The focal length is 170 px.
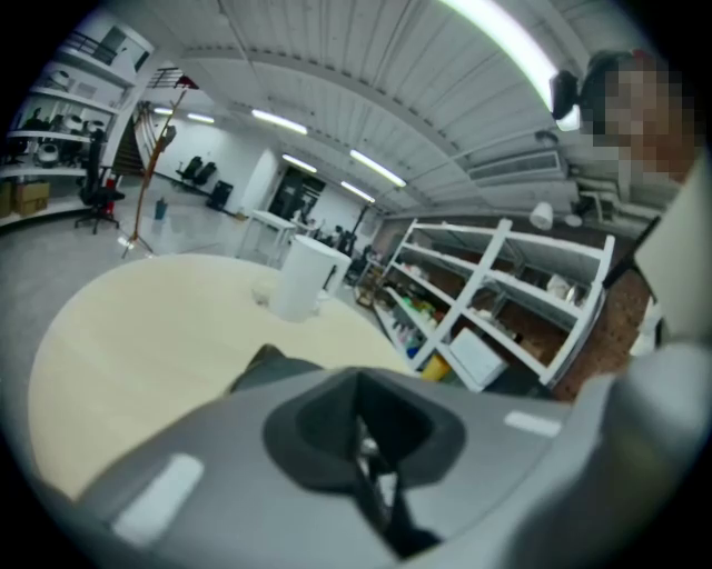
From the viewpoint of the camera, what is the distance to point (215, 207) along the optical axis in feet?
10.513

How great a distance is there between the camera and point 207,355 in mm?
246

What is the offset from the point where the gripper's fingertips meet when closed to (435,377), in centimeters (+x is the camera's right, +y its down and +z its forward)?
(71.0, 80.4, 124.1)

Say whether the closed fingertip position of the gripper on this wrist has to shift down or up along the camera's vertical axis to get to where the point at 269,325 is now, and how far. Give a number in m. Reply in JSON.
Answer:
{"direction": "down", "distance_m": 0.059}

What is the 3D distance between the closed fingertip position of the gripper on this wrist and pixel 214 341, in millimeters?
360

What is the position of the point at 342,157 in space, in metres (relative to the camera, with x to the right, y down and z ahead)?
(-0.359, -2.960, 3.330)

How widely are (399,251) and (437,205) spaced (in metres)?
1.576

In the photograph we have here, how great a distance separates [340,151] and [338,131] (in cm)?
45.8

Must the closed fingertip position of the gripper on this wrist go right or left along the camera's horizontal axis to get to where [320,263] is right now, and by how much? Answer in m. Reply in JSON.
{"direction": "left", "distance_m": 0.110}

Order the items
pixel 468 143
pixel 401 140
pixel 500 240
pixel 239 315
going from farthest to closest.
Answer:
pixel 401 140, pixel 468 143, pixel 500 240, pixel 239 315

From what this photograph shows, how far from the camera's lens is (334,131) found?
2.469 meters

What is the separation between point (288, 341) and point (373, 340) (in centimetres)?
33.9

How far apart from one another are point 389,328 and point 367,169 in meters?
3.502

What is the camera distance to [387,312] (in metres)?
2.723

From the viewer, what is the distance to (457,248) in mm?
2397

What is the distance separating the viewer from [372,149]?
2611 mm

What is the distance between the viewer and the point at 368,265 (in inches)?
145.42

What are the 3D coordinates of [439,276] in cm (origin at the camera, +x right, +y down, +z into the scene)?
(130.2, -13.4, 249.6)

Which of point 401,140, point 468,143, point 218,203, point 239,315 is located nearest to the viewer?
point 239,315

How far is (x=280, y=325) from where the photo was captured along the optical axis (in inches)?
17.78

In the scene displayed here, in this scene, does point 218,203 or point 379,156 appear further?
point 218,203

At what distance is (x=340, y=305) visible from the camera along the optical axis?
0.786 meters

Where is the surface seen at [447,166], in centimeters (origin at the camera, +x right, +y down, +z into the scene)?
(134.0, -176.8, 201.1)

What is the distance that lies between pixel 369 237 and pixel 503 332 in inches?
184.01

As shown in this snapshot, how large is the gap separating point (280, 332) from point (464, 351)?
1366 mm

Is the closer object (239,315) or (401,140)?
(239,315)

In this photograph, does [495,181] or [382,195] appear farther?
[382,195]
